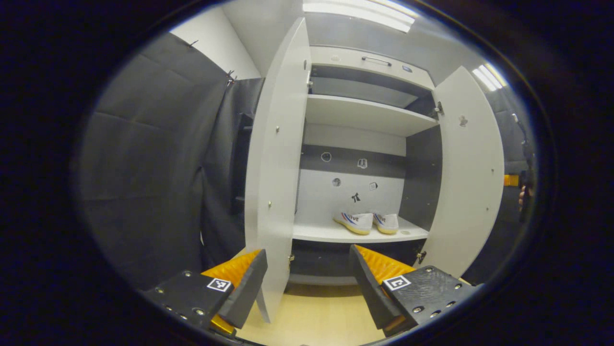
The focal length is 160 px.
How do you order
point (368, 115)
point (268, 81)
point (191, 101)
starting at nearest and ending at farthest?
point (268, 81), point (368, 115), point (191, 101)

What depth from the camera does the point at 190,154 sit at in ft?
2.287

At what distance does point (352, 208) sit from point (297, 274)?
0.407 m

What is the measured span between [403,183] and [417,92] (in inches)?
19.26

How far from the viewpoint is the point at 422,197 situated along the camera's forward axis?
479 millimetres

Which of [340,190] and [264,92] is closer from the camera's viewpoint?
[264,92]

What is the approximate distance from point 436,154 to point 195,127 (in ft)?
4.030

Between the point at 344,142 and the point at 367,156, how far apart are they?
0.421 feet

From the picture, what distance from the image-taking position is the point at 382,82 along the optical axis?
0.433 m

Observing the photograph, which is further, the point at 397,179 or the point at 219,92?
the point at 219,92

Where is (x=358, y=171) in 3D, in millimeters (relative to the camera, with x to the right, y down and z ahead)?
(230, -13, 655)

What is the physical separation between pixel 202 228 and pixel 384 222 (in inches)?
42.71

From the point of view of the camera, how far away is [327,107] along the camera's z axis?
474 mm

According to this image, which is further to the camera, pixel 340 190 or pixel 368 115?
pixel 340 190

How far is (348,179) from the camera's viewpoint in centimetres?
65.8

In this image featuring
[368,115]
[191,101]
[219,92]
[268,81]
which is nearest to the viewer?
[268,81]

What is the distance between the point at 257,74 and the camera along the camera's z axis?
2.042 meters

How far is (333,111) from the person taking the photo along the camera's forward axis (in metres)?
0.501

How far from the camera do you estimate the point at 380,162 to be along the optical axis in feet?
2.121

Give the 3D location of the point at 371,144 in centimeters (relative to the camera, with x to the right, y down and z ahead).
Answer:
(29.8, -15.7, 65.1)

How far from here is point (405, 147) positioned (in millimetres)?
635

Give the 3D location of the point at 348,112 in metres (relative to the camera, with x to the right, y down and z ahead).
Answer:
(0.149, -0.250, 0.487)

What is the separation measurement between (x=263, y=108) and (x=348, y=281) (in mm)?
697
